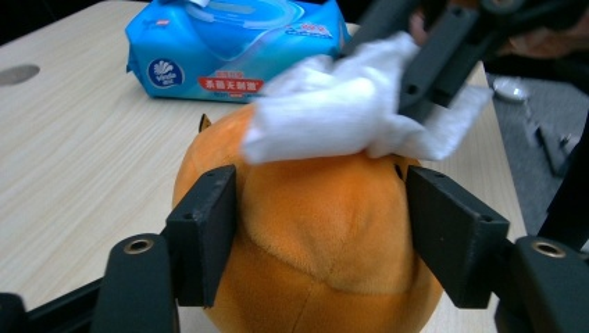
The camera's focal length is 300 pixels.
Report the depth value at the point at column 171, row 78. Use millimeters.
280 mm.
How far apart are the point at column 488, row 38 and the point at column 36, row 204 in real space, point to point in millimeters?
283 mm.
Which is closer to the camera if you compare the point at column 236, row 86 and the point at column 36, row 204?
The point at column 36, row 204.
Measure the point at column 171, row 78 to the point at column 236, row 86, straight line. Use millimeters.
62 mm.
Camera distance of the point at column 488, row 38 in millimeters?
87 mm.
The point at column 468, row 108 or the point at column 15, row 82: which one is nearer the camera?
The point at column 468, row 108.
Let me check the distance from the point at column 15, row 82 to the point at column 445, row 83. Use millimeters.
438 mm.
At what distance from the camera does the point at column 445, row 83 appear in millimeters?
85 mm.
